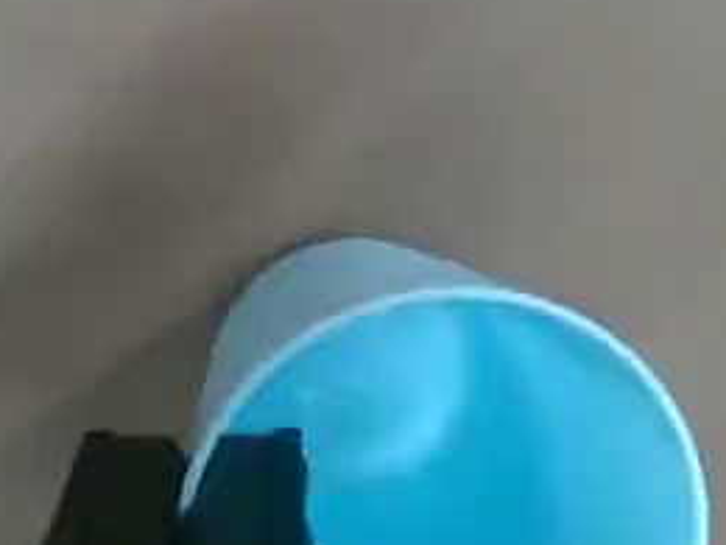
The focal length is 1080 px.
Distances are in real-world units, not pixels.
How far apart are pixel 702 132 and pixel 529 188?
0.137 feet

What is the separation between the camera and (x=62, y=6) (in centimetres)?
19.7

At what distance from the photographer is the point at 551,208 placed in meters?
0.24

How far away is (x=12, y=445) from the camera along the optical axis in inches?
8.76

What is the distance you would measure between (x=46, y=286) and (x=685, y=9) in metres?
0.15

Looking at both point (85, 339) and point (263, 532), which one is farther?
point (85, 339)

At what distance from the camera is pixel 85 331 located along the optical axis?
0.22 metres

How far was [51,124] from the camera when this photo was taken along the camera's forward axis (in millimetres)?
204

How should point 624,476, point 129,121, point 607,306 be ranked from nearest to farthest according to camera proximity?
point 624,476, point 129,121, point 607,306

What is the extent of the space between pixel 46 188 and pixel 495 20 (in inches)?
3.83

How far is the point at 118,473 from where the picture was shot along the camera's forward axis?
5.25 inches

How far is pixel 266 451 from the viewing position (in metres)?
0.14

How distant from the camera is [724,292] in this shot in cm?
25.8

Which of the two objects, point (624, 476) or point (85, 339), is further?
point (85, 339)

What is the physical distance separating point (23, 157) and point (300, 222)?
5.8 centimetres

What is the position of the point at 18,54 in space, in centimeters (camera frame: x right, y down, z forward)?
(-6.6, -4.1, 19.8)

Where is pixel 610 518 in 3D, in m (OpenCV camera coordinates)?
(0.038, 0.037, 0.177)

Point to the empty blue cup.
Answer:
[476,448]
